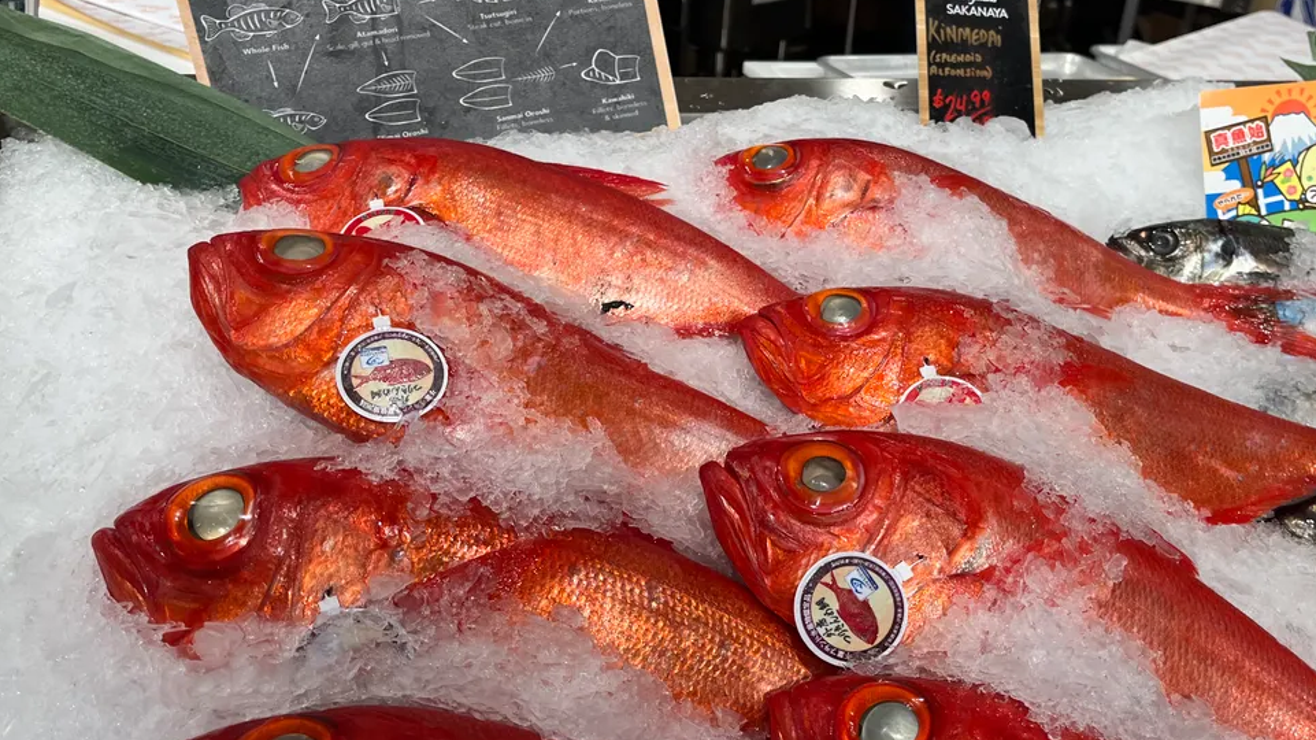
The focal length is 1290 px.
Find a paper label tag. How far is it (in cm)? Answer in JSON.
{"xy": [851, 610], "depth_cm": 50.2}
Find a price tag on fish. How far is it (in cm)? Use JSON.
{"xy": [977, 22], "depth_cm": 91.7}
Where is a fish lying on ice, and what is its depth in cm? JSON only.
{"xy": [1082, 557], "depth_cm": 52.4}
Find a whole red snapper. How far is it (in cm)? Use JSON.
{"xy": [1114, 385], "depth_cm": 64.2}
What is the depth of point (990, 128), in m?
0.945
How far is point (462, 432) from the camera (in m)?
0.561
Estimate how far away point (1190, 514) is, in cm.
61.5
